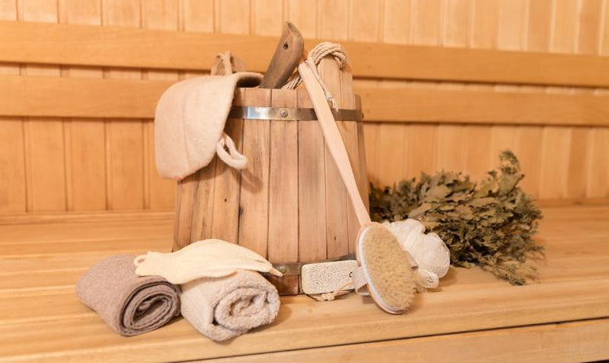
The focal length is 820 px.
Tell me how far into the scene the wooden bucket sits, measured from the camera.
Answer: about 119 centimetres
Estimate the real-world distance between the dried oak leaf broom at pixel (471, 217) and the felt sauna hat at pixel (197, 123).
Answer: about 50 centimetres
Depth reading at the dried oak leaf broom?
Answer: about 139 centimetres
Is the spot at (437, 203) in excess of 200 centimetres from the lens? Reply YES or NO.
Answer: NO
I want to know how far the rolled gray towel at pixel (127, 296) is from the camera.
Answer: about 108 centimetres
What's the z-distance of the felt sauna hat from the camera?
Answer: about 118 centimetres
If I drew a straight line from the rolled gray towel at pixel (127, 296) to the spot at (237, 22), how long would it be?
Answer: about 87 centimetres
